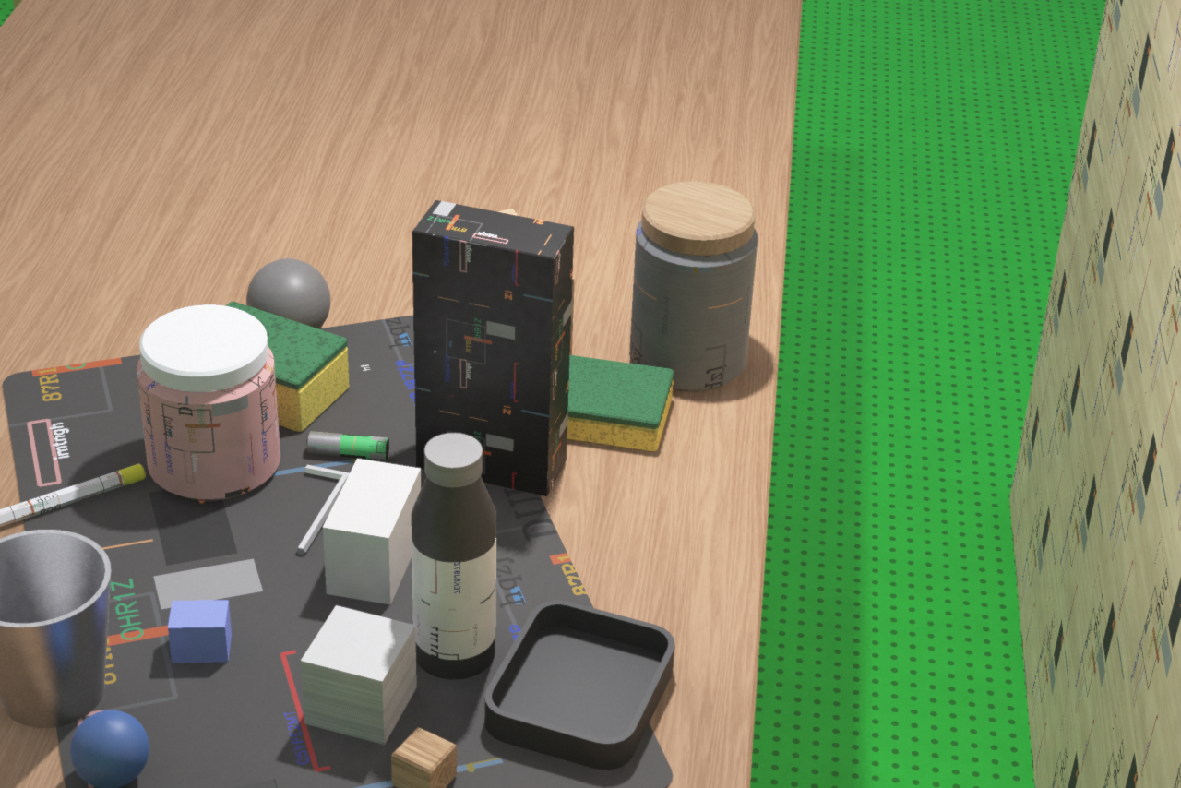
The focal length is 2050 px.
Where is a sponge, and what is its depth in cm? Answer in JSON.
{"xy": [617, 402], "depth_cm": 131.4}
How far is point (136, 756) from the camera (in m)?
1.046
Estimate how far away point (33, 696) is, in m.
1.077
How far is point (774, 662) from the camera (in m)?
2.143
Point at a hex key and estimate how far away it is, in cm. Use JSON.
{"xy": [326, 507], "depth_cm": 124.7}
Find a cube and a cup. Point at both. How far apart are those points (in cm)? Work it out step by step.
Cube: pixel (359, 674), depth ≈ 107.1 cm
Cup: pixel (63, 648), depth ≈ 105.8 cm
Offset across the image ≈ 15.2 cm
Depth offset = 107.1 - 105.8 = 1.3 cm
Straight-line distance = √(offset across the image² + depth offset²) = √(15.2² + 1.3²) = 15.3 cm
